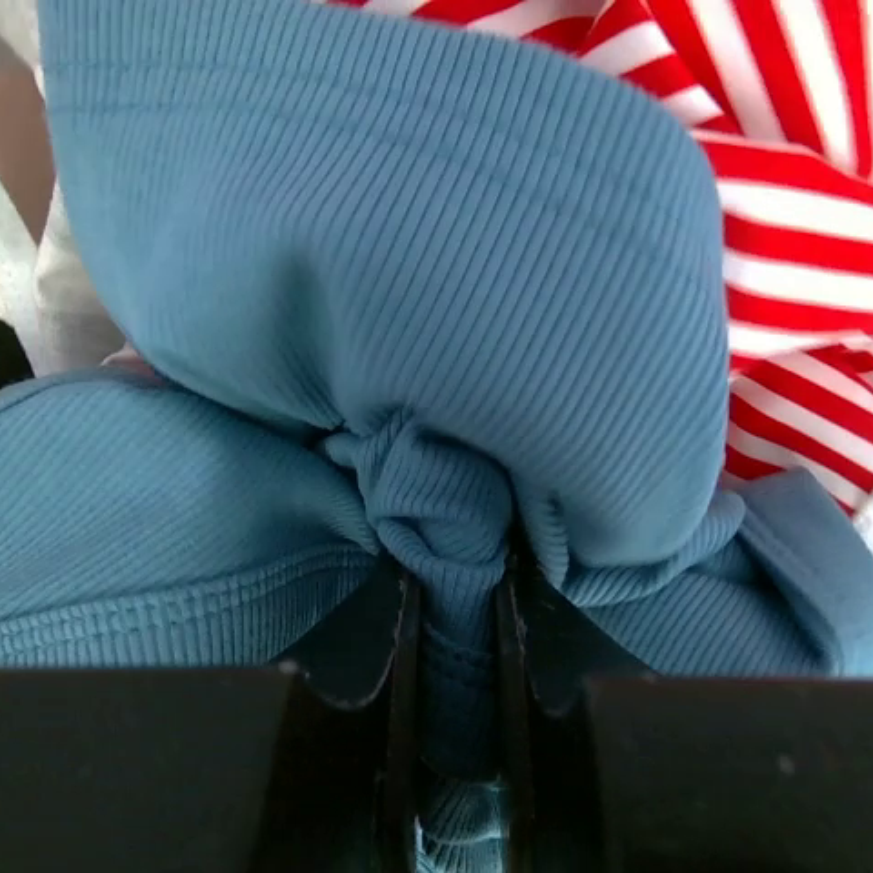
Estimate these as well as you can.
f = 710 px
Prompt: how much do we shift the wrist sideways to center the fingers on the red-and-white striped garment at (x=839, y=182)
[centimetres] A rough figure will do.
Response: right by 6

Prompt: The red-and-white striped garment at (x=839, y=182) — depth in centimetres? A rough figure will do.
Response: 11

